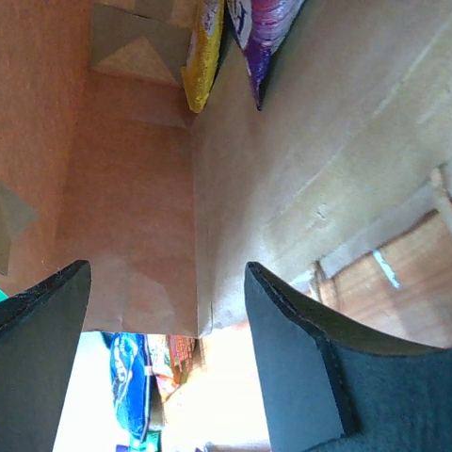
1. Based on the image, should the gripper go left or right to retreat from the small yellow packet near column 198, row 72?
left
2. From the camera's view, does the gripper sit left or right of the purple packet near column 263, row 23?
left
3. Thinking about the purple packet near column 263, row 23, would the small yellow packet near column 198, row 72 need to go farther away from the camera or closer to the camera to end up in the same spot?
closer
